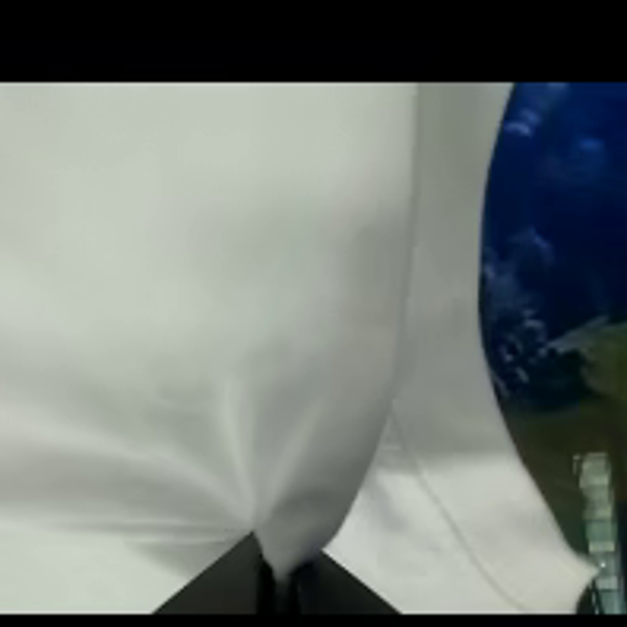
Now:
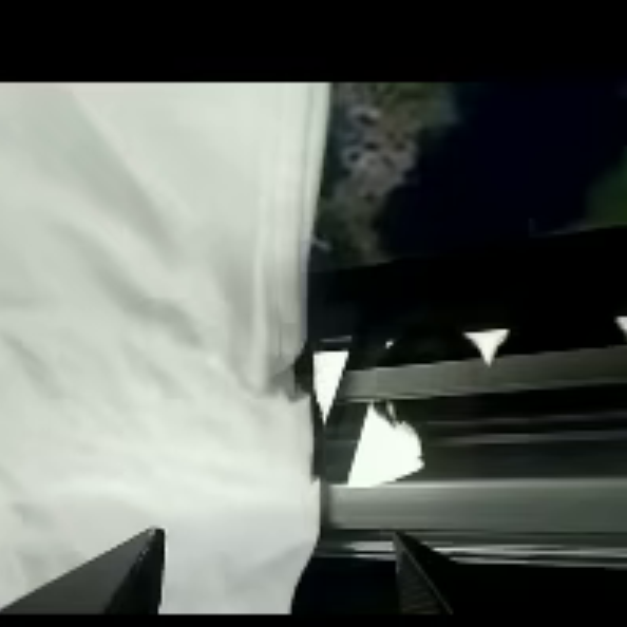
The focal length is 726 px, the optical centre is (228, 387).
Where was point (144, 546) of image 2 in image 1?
on the gripper
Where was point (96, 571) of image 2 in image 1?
on the gripper
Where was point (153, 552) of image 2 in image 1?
on the gripper
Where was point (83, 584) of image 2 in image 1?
on the gripper
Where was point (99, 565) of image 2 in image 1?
on the gripper
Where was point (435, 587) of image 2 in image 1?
on the gripper
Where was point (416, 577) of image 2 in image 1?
on the gripper
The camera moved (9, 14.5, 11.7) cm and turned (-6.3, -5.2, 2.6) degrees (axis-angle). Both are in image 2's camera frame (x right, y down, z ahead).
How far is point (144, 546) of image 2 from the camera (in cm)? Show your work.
In image 1: it moves with the camera, so can't triangulate
Depth ≈ 15.1 cm
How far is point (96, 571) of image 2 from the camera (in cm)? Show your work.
In image 1: it moves with the camera, so can't triangulate
Depth ≈ 13.4 cm
